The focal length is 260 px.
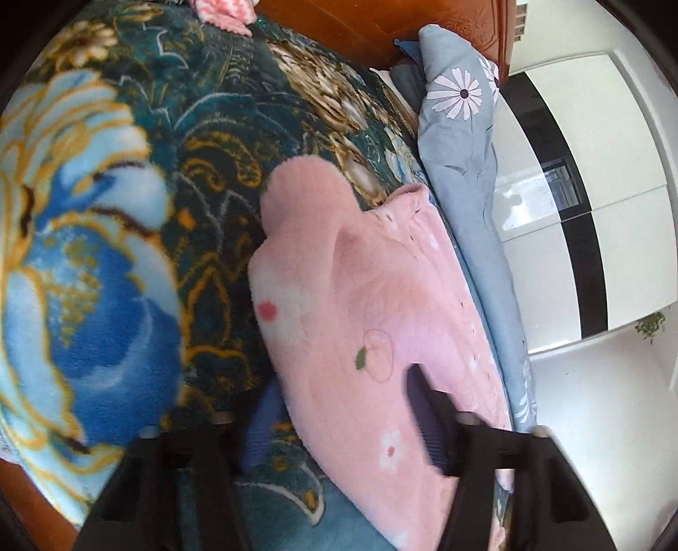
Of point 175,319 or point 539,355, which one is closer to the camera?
point 175,319

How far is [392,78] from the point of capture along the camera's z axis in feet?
1.566

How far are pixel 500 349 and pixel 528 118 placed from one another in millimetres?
3979

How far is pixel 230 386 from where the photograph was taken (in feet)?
0.328

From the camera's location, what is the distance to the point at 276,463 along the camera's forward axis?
0.335 feet

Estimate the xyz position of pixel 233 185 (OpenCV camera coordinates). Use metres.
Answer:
(-0.063, -0.063, 0.130)

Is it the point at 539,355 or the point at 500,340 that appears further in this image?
the point at 539,355

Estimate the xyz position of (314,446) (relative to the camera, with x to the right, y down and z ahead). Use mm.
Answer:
(-14, 74, 112)

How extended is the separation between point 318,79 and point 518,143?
1.688 metres

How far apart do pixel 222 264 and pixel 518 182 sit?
1902mm

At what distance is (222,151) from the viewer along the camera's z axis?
12.7 cm

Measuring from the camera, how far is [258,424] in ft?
0.255

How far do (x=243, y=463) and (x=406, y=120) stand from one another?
0.706 m

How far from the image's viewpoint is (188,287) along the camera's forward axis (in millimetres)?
97

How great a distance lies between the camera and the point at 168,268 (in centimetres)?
9.1

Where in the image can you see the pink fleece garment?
(382, 305)

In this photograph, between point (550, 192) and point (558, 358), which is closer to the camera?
point (550, 192)

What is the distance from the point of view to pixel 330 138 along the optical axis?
0.242m
